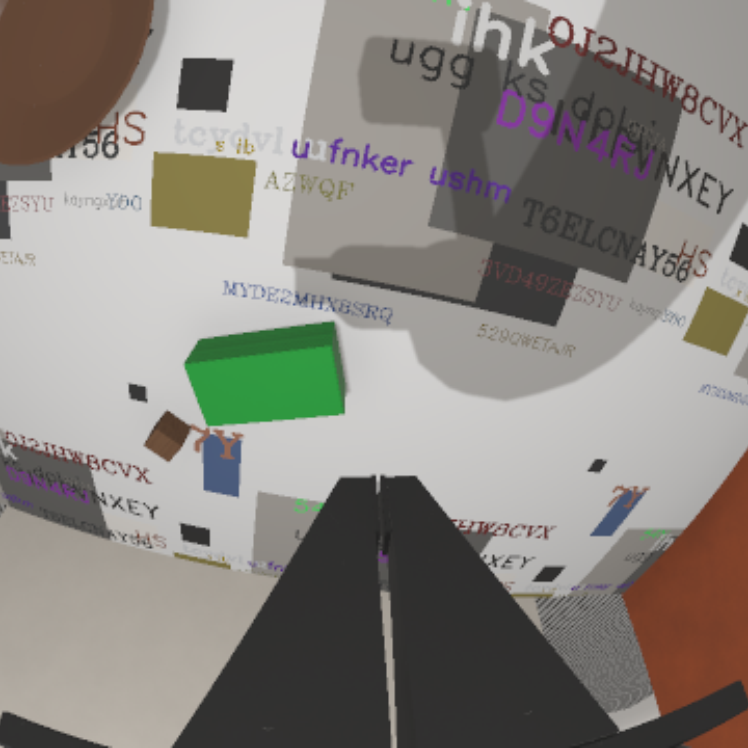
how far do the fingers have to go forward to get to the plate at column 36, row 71 About 19.9 cm
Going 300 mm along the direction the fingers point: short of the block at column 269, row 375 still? No
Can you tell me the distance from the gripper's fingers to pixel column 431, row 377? About 22.0 cm
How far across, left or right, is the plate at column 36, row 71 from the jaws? 20.1 cm to the left
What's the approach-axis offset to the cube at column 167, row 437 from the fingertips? About 17.3 cm
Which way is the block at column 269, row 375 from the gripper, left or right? Left
